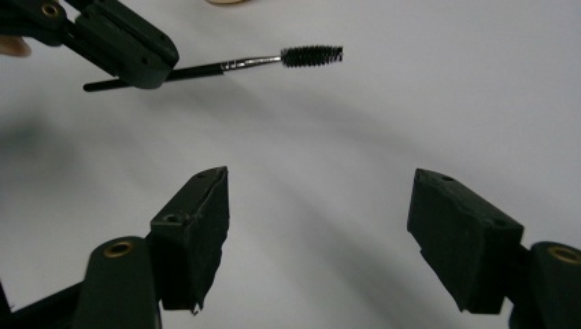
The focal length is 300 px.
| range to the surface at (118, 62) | 0.136 m. |
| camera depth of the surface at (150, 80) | 0.143 m. |
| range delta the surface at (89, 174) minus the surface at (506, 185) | 0.077 m. |
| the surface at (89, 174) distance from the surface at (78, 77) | 0.135 m. |
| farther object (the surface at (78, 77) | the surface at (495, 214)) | The surface at (78, 77). |
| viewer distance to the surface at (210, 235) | 0.079 m. |
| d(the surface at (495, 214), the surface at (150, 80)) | 0.147 m. |
